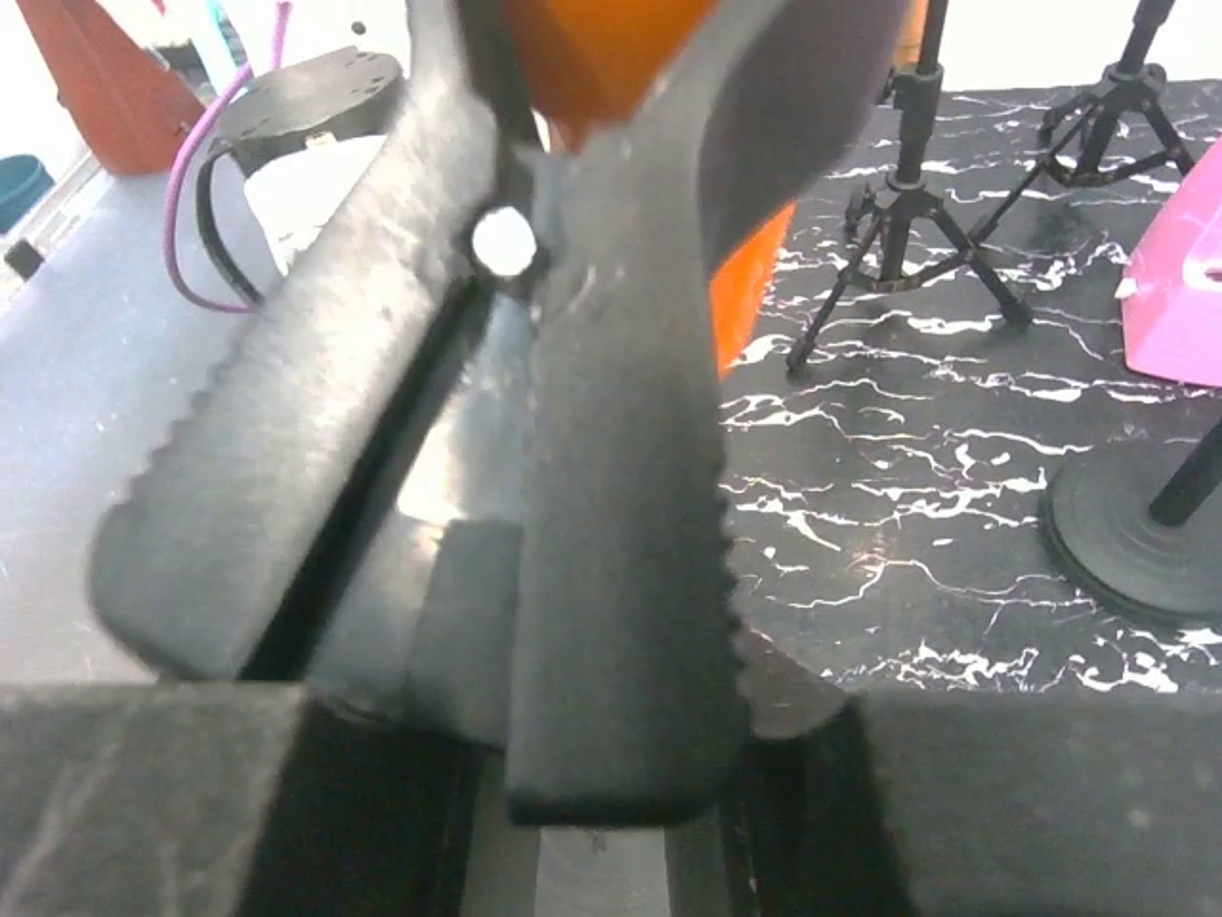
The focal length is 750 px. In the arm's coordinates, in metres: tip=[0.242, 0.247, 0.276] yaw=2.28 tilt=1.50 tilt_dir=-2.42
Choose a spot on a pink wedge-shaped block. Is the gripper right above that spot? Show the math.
Pink wedge-shaped block: pixel (1169, 295)
Going straight down, the gripper lands at: (688, 828)
Gap right in the picture ≈ 0.295 m
Gap up in the picture ≈ 0.261 m
Picture right, in the arm's axes = (cos(yaw), sin(yaw)) = (cos(2.28), sin(2.28)) = (-0.651, 0.759)
Picture up, in the arm's axes = (-sin(yaw), cos(yaw)) = (-0.759, -0.651)
Move = gap right * picture right + gap up * picture up = 0.295 * (-0.651, 0.759) + 0.261 * (-0.759, -0.651) = (-0.390, 0.054) m
Target = tip + move = (0.242, 0.247) + (-0.390, 0.054) = (-0.148, 0.301) m
Distance to move = sqrt((-0.390)^2 + 0.054^2) = 0.394 m
Lined up (within 0.02 m)? 0.394 >= 0.02, so no
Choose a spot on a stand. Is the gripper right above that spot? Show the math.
Stand: pixel (1135, 543)
Going straight down, the gripper lands at: (688, 828)
Gap right in the picture ≈ 0.238 m
Gap up in the picture ≈ 0.122 m
Picture right, in the arm's axes = (cos(yaw), sin(yaw)) = (cos(2.28), sin(2.28)) = (-0.651, 0.759)
Picture up, in the arm's axes = (-sin(yaw), cos(yaw)) = (-0.759, -0.651)
Move = gap right * picture right + gap up * picture up = 0.238 * (-0.651, 0.759) + 0.122 * (-0.759, -0.651) = (-0.248, 0.101) m
Target = tip + move = (0.242, 0.247) + (-0.248, 0.101) = (-0.006, 0.348) m
Distance to move = sqrt((-0.248)^2 + 0.101^2) = 0.268 m
Lined up (within 0.02 m)? 0.268 >= 0.02, so no
